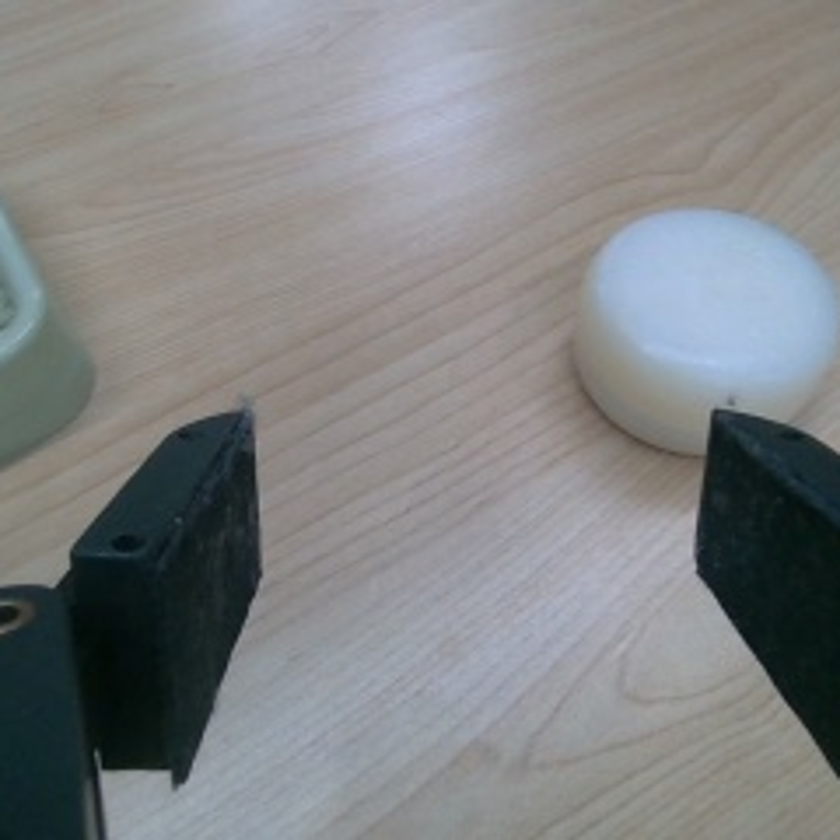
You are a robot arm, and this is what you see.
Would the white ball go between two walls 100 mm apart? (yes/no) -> yes
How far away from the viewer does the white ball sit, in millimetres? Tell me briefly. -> In camera coordinates, the white ball has a depth of 189 mm.
